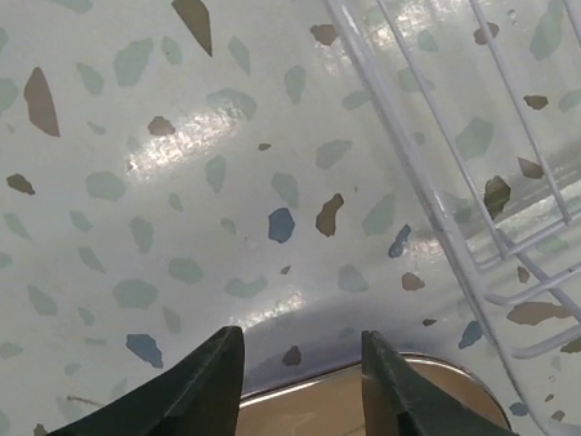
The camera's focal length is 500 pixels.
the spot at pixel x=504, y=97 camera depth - 0.21 m
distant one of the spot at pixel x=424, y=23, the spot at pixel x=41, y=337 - The spot at pixel x=41, y=337
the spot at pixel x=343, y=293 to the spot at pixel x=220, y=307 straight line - 0.06 m
